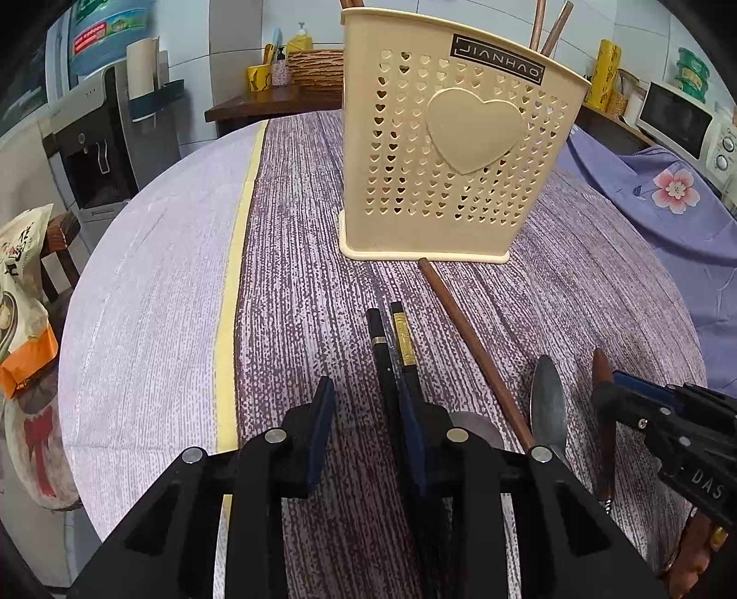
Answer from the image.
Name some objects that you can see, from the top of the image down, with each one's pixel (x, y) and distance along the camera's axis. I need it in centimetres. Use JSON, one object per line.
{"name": "beige plastic basket", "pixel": [453, 132], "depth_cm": 11.8}
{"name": "black chopstick", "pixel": [405, 345], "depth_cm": 14.4}
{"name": "metal spoon", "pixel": [548, 415], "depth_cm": 11.7}
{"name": "metal spoon", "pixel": [478, 424], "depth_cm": 12.3}

